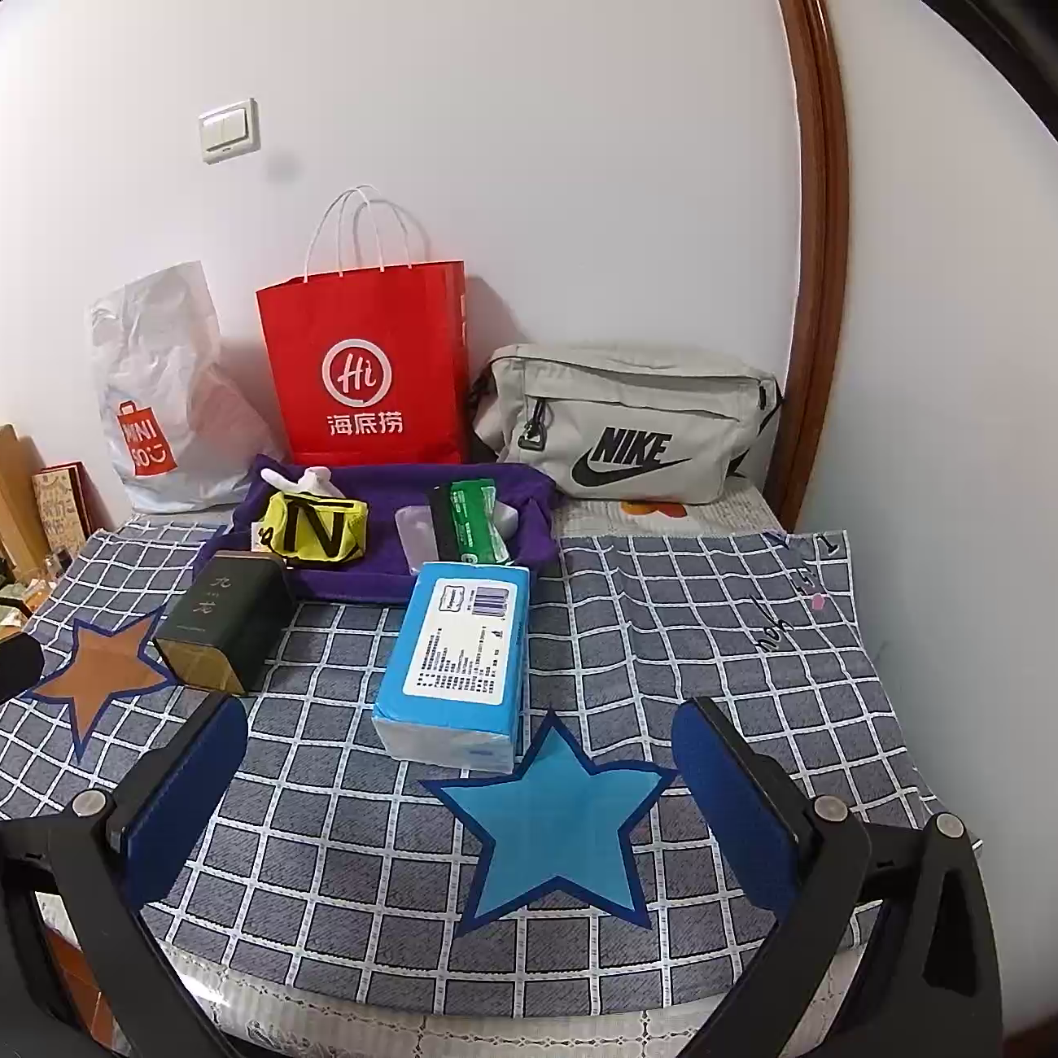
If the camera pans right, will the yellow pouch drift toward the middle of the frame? no
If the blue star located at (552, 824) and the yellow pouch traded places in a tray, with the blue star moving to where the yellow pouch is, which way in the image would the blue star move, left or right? left
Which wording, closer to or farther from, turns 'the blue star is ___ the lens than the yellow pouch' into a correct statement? closer to
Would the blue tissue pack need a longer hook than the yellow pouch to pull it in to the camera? no
